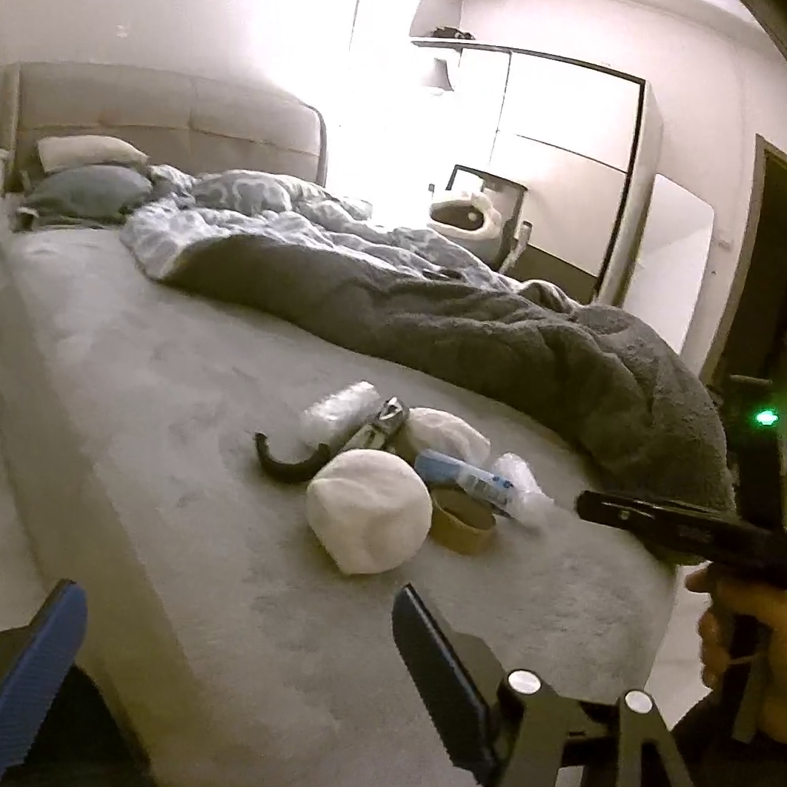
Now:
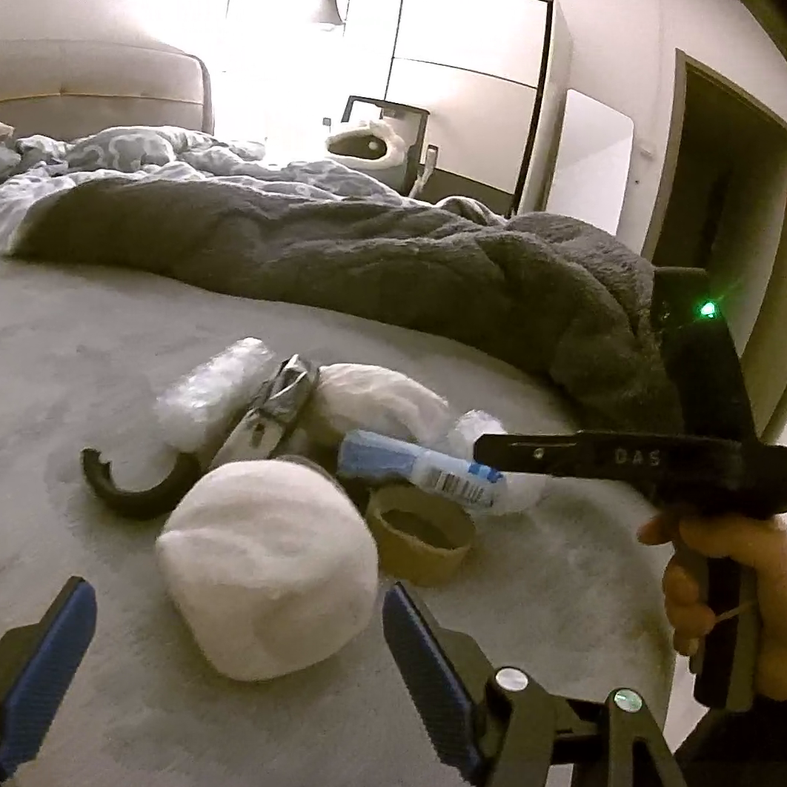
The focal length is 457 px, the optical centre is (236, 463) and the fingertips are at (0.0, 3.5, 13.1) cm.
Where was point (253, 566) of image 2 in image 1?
[368, 498]
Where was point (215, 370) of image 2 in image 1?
[341, 399]
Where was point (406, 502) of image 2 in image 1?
[454, 504]
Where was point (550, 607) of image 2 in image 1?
[544, 586]
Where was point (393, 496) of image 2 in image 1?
[446, 497]
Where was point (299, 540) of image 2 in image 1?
[393, 489]
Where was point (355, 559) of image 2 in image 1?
[422, 503]
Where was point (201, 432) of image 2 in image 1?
[332, 435]
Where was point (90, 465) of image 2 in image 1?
[260, 443]
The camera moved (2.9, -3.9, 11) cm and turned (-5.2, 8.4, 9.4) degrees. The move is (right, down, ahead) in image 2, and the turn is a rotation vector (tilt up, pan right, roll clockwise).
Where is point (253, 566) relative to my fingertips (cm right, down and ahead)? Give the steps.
Match in image 1: (368, 498)
Lens distortion: small
With the camera's turn undone = (368, 498) rotated by (5.2, -8.4, -9.4) degrees = (298, 440)
Shift in y = 440 - 566 = -126 px
Pixels from centre = 440 - 463 = -23 px
Depth = (focal length * move down - pixels from centre * move ahead) / shift = (457 * (-3.9) - (-23) * 11) / (-126) = (-1782.3 - (-253)) / (-126) = -1529.3 / (-126) = 12.1 cm
Right of the camera = (x - centre x) * depth / focal length = (253 - 236) * 12.1 / 457 = 0.5 cm
Down from the camera = (y - centre y) * depth / focal length = (566 - 463) * 12.1 / 457 = 2.7 cm
From the fingertips = (right, down, depth) - fingertips = (0.5, 2.7, 12.1) - (0.0, 3.5, 13.1) = (0.5, -0.8, -1.0) cm
Is that point where the fingertips would close? yes
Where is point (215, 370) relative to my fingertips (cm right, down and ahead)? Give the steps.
Match in image 1: (341, 399)
Lens distortion: too large to triangulate
Estimated depth ≈ 21.9 cm
Right of the camera = (x - centre x) * depth / focal length = (215 - 236) * 21.9 / 457 = -1.0 cm
Down from the camera = (y - centre y) * depth / focal length = (370 - 463) * 21.9 / 457 = -4.5 cm
From the fingertips = (right, down, depth) - fingertips = (-1.0, -4.5, 21.9) - (0.0, 3.5, 13.1) = (-1.0, -8.0, 8.8) cm
Is that point where the fingertips would close? no
